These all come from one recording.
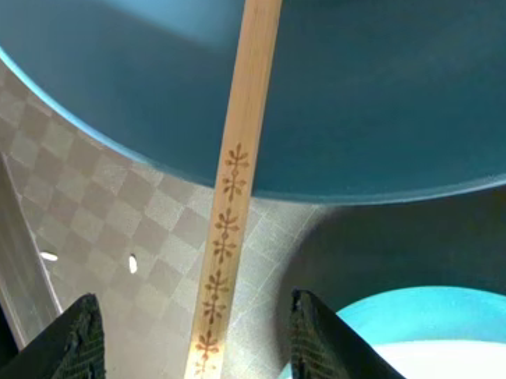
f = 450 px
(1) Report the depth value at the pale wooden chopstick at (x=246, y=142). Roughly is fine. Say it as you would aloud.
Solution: Four inches.
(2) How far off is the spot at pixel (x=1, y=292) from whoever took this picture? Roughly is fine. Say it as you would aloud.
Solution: Seven inches.
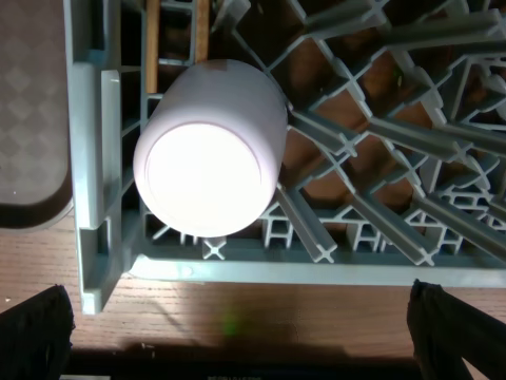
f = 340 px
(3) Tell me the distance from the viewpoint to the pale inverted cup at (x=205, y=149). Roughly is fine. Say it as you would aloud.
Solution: Five inches.
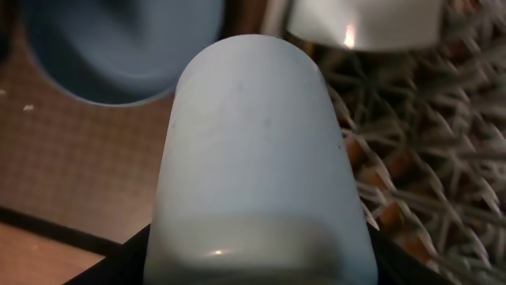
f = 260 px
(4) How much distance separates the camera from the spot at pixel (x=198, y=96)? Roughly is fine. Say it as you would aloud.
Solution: Three inches.
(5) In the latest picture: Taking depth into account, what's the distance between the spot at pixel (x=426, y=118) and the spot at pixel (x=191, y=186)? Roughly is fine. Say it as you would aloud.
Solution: Eleven inches.
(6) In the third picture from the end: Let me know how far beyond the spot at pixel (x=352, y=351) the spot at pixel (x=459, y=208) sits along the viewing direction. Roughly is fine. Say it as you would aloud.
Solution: Three inches.
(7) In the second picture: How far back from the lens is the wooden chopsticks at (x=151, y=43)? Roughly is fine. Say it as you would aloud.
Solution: Seven inches.
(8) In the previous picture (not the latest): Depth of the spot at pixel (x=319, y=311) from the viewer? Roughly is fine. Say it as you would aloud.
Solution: Twelve inches.
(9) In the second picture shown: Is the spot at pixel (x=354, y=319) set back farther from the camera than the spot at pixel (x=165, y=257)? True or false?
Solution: True.
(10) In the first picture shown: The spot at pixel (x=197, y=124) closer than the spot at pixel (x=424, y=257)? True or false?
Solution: True.
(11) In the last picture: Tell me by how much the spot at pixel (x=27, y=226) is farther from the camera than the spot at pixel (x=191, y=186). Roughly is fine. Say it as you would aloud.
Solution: Nine inches.
